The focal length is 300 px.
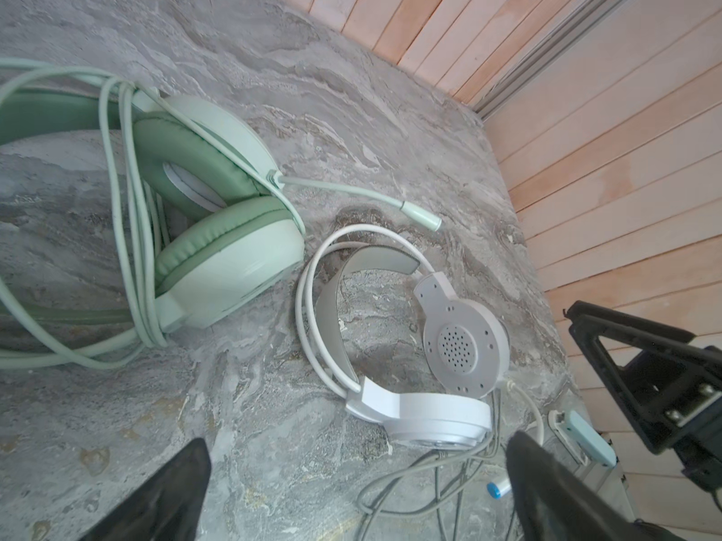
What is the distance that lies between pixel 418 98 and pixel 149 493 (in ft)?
2.135

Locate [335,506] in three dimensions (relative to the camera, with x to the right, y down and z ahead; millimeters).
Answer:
(-22, 185, 248)

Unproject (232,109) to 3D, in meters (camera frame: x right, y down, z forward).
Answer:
(-0.136, -0.158, 0.323)

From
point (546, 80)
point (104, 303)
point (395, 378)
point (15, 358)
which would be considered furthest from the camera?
point (546, 80)

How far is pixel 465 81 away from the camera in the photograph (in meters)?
0.712

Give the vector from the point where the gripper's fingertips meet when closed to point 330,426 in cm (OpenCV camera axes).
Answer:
(-2.6, 7.8, 17.7)

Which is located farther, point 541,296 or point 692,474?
point 541,296

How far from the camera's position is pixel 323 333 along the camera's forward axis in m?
0.263

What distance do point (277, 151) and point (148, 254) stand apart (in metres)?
0.210

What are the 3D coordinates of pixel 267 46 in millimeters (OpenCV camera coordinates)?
(-118, -263, 388)

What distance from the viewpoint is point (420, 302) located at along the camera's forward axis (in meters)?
0.358

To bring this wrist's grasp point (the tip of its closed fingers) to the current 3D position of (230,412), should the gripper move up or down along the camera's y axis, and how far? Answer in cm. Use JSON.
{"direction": "down", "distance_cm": 4.8}

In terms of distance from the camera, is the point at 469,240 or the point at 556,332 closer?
the point at 469,240

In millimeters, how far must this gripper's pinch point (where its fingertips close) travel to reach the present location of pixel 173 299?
138

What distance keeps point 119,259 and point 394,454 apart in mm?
277

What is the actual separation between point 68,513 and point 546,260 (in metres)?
0.802

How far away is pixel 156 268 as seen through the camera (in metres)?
0.170

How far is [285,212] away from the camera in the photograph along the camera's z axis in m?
0.209

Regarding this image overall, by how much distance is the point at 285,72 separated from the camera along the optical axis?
0.391 meters

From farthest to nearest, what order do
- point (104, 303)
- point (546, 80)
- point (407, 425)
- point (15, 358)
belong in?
1. point (546, 80)
2. point (407, 425)
3. point (104, 303)
4. point (15, 358)

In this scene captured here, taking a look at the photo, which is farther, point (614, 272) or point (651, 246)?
point (614, 272)

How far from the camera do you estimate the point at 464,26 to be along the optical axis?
595mm

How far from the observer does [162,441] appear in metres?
0.198

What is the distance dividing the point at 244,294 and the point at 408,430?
0.164 meters

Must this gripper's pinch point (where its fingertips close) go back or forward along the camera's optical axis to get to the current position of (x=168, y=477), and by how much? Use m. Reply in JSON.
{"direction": "back", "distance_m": 0.027}

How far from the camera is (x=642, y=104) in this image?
1.867 ft

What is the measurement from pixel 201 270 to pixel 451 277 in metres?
0.364
